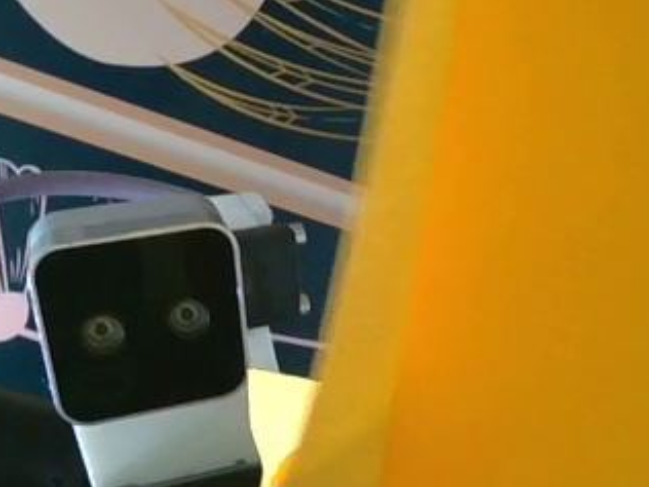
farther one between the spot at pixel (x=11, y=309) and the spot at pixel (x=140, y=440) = the spot at pixel (x=11, y=309)
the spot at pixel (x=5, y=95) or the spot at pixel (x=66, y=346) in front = the spot at pixel (x=66, y=346)
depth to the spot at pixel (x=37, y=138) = 27.2 inches
